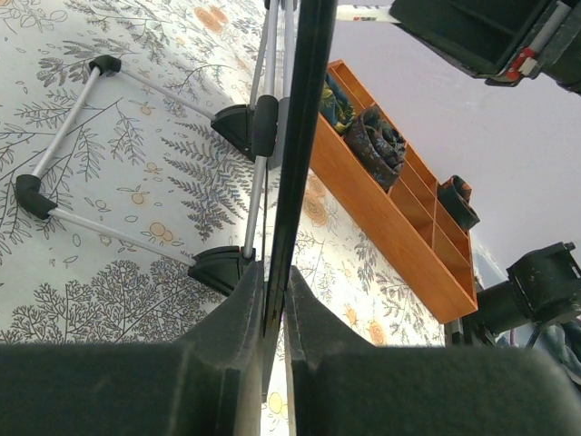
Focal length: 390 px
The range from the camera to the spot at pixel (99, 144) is 26 centimetres.
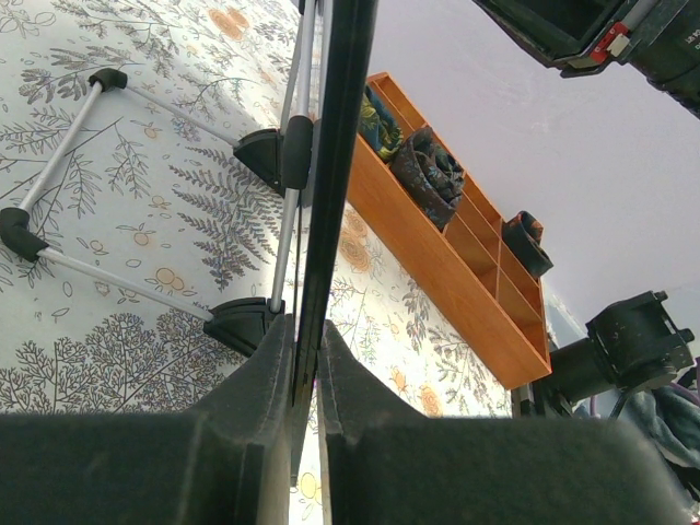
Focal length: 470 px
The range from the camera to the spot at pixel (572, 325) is 87 centimetres.
